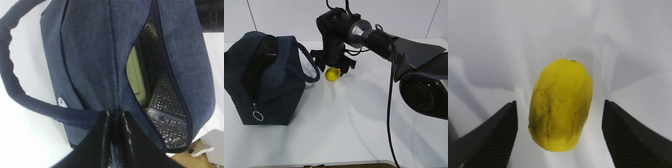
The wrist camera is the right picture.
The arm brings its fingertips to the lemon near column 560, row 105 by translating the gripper 0.1 centimetres to the right, 1.4 centimetres up and 1.0 centimetres back.
